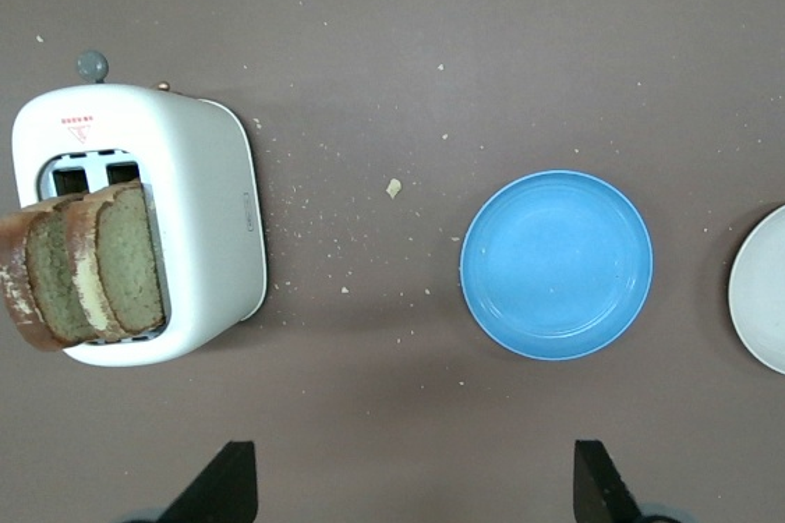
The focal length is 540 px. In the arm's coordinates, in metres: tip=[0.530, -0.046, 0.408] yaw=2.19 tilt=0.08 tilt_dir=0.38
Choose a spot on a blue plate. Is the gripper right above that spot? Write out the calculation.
Blue plate: at (555, 269)
Going straight down, the gripper lands at: (448, 240)
Gap right in the picture ≈ 0.114 m
Gap up in the picture ≈ -0.033 m
Picture right, in the arm's axes = (cos(yaw), sin(yaw)) = (cos(2.19), sin(2.19)) = (-0.580, 0.814)
Picture up, in the arm's axes = (-sin(yaw), cos(yaw)) = (-0.814, -0.580)
Move = gap right × picture right + gap up × picture up = 0.114 × (-0.580, 0.814) + (-0.033) × (-0.814, -0.580) = (-0.039, 0.112) m
Goal = tip + move = (0.530, -0.046) + (-0.039, 0.112) = (0.491, 0.066) m
Length of the move = √((-0.039)² + 0.112²) = 0.119 m
Lined up (within 0.02 m)? 0.119 ≥ 0.02, so no
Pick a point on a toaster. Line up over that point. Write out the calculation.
Toaster: at (81, 137)
Going straight down, the gripper lands at: (448, 240)
Gap right in the picture ≈ -0.271 m
Gap up in the picture ≈ 0.107 m
Picture right, in the arm's axes = (cos(yaw), sin(yaw)) = (cos(2.19), sin(2.19)) = (-0.580, 0.814)
Picture up, in the arm's axes = (-sin(yaw), cos(yaw)) = (-0.814, -0.580)
Move = gap right × picture right + gap up × picture up = -0.271 × (-0.580, 0.814) + 0.107 × (-0.814, -0.580) = (0.070, -0.283) m
Goal = tip + move = (0.530, -0.046) + (0.070, -0.283) = (0.600, -0.329) m
Length of the move = √(0.070² + (-0.283)²) = 0.292 m
Lined up already (within 0.02 m)? 0.292 ≥ 0.02, so no
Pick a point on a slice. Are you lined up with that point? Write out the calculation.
Slice: at (106, 226)
Going straight down, the gripper lands at: (448, 240)
Gap right in the picture ≈ -0.226 m
Gap up in the picture ≈ 0.045 m
Picture right, in the arm's axes = (cos(yaw), sin(yaw)) = (cos(2.19), sin(2.19)) = (-0.580, 0.814)
Picture up, in the arm's axes = (-sin(yaw), cos(yaw)) = (-0.814, -0.580)
Move = gap right × picture right + gap up × picture up = -0.226 × (-0.580, 0.814) + 0.045 × (-0.814, -0.580) = (0.094, -0.210) m
Goal = tip + move = (0.530, -0.046) + (0.094, -0.210) = (0.624, -0.256) m
Length of the move = √(0.094² + (-0.210)²) = 0.230 m
Lined up (within 0.02 m)? 0.230 ≥ 0.02, so no
